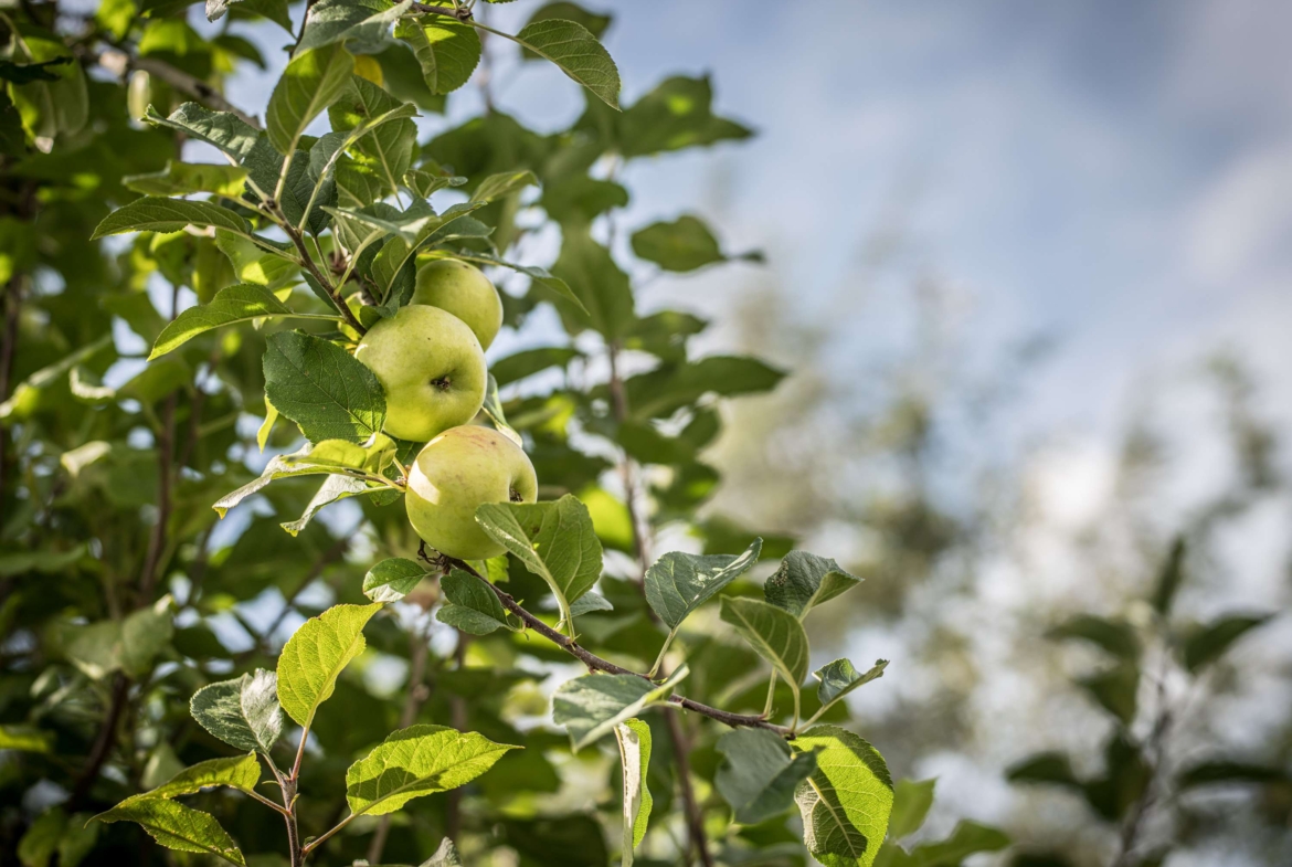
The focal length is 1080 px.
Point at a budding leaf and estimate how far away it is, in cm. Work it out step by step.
Pixel: (417, 767)
Opposite edges: (345, 791), (518, 747)
Span in the image = √((518 − 345)² + (791 − 747)²) = 179 px
Physical span ≈ 9.2 cm
Depth = focal length × physical span / span in the image = 1080 × 9.2 / 179 = 55.5 cm
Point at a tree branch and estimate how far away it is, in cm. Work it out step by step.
Pixel: (606, 663)
Opposite edges: (427, 560), (792, 738)
Span in the image = √((792 − 427)² + (738 − 560)²) = 406 px
Physical span ≈ 19.3 cm
Depth = focal length × physical span / span in the image = 1080 × 19.3 / 406 = 51.3 cm
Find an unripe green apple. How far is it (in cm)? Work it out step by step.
Pixel: (465, 488)
Opposite edges: (426, 542), (504, 437)
Span in the image = √((504 − 426)² + (542 − 437)²) = 131 px
Physical span ≈ 6.3 cm
Depth = focal length × physical span / span in the image = 1080 × 6.3 / 131 = 51.9 cm
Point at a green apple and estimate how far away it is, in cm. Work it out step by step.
Pixel: (425, 371)
Opposite edges: (401, 308), (447, 427)
Span in the image = √((447 − 401)² + (427 − 308)²) = 128 px
Physical span ≈ 6.4 cm
Depth = focal length × physical span / span in the image = 1080 × 6.4 / 128 = 54.0 cm
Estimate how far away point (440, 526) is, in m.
0.519
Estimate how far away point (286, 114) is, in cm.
52.1
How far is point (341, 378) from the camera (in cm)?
51.8
